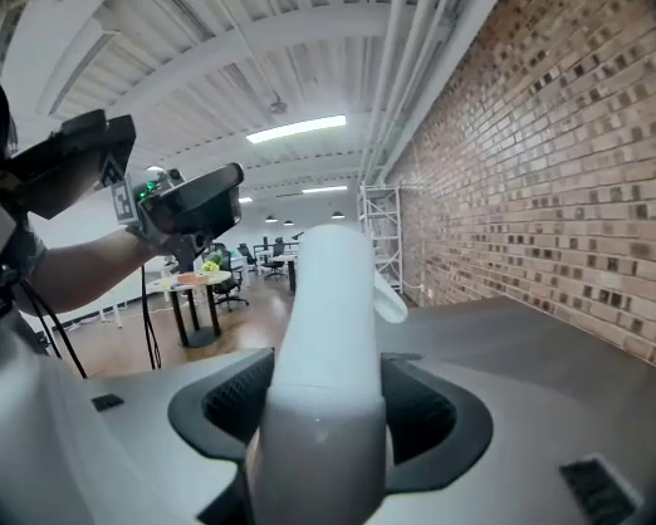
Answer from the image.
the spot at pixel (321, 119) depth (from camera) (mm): 1728
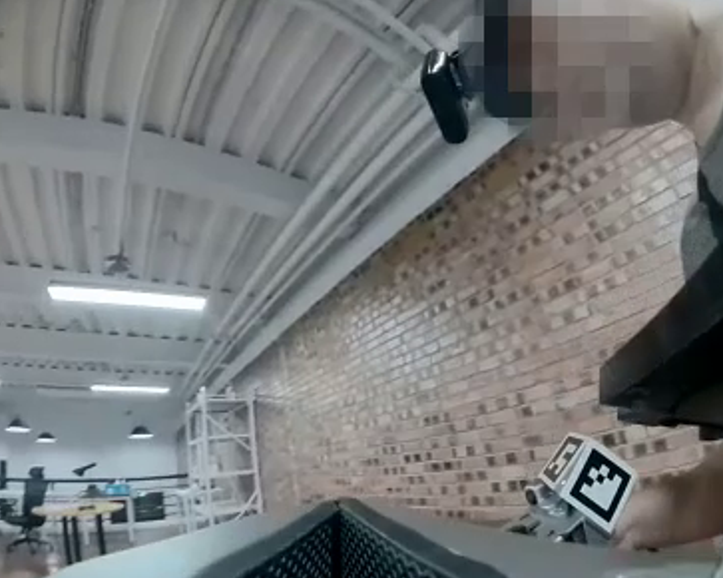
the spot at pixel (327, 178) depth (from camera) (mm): 1694
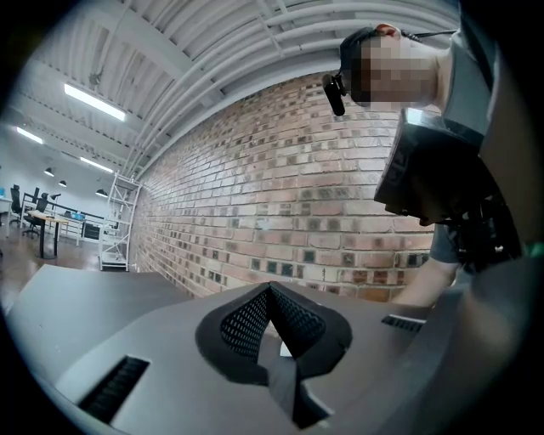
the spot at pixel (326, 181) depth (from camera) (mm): 485
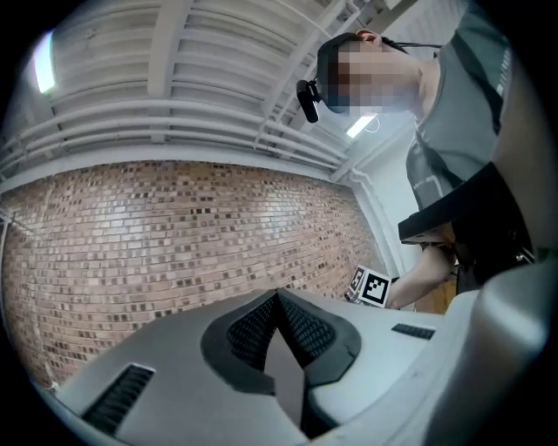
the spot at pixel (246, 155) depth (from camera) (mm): 1568
